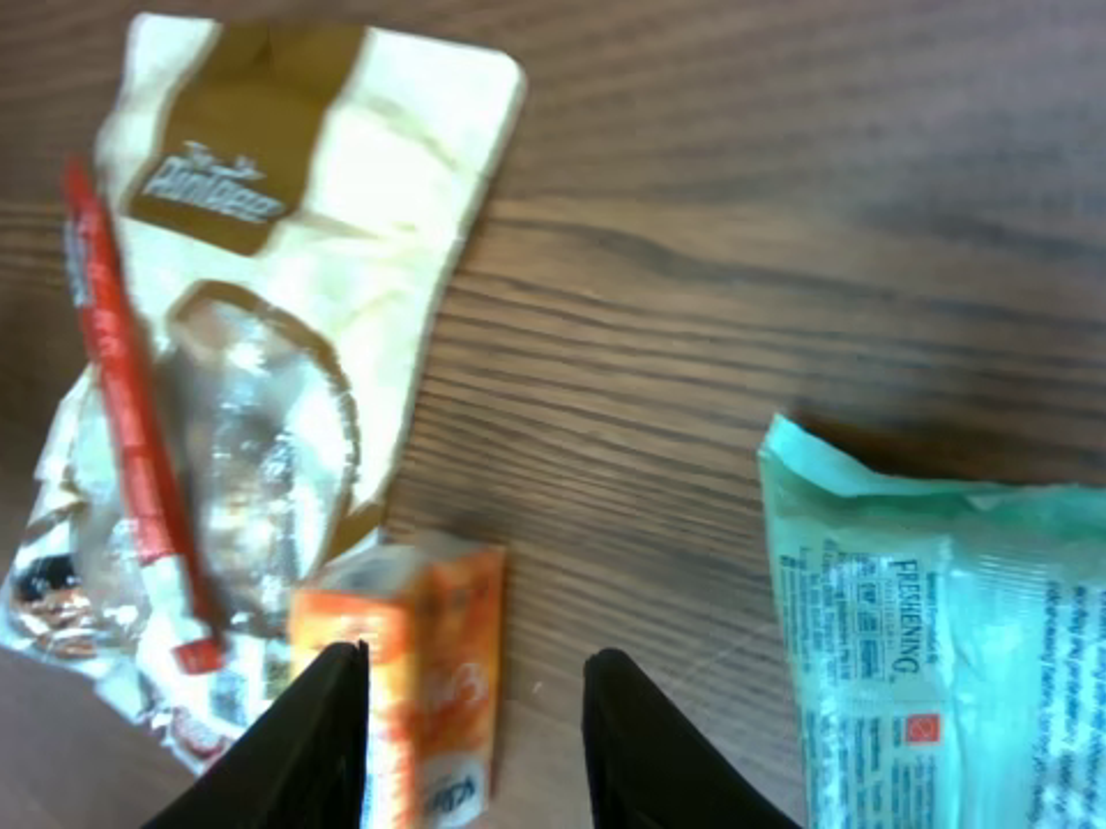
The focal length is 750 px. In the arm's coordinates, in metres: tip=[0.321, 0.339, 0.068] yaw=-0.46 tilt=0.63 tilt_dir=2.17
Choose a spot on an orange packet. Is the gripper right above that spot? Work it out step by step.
Orange packet: pixel (408, 597)
Where the gripper would land: (683, 531)
Error right in the picture ≈ -0.043 m
Error up in the picture ≈ -0.011 m
Picture right, in the arm's axes = (cos(yaw), sin(yaw)) = (cos(-0.46), sin(-0.46)) = (0.896, -0.444)
Picture up, in the arm's axes = (-sin(yaw), cos(yaw)) = (0.444, 0.896)
Move = error right × picture right + error up × picture up = -0.043 × (0.896, -0.444) + (-0.011) × (0.444, 0.896) = (-0.043, 0.009) m
New position = tip + move = (0.321, 0.339) + (-0.043, 0.009) = (0.278, 0.348) m
Distance to move = √((-0.043)² + 0.009²) = 0.044 m
Lined up (within 0.02 m)? 0.044 ≥ 0.02, so no
